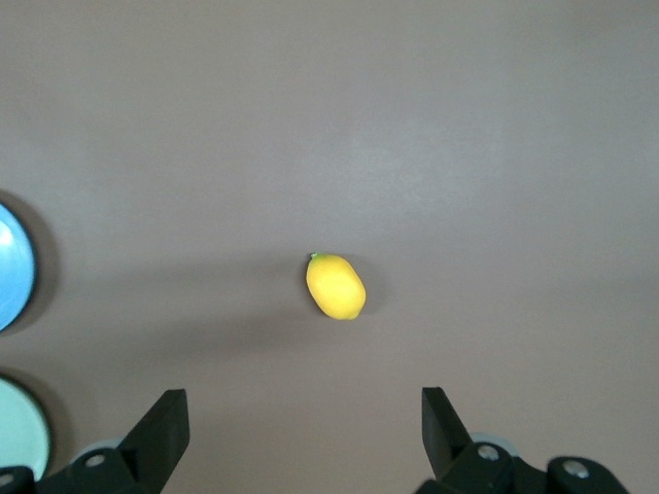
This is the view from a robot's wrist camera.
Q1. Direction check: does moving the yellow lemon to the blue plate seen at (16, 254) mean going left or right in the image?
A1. left

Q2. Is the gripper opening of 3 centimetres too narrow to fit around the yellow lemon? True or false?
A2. true

